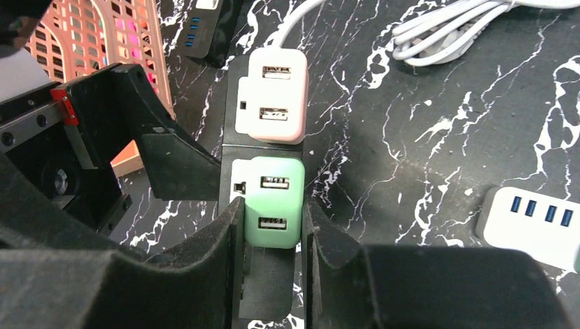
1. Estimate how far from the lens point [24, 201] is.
10.4 cm
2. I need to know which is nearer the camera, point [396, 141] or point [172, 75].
point [396, 141]
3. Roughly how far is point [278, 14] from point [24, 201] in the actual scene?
33.2 cm
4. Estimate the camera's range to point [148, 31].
41.8 cm
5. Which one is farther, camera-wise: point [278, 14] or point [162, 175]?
point [278, 14]
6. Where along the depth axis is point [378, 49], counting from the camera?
30.7 cm
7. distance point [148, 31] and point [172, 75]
7.2 cm
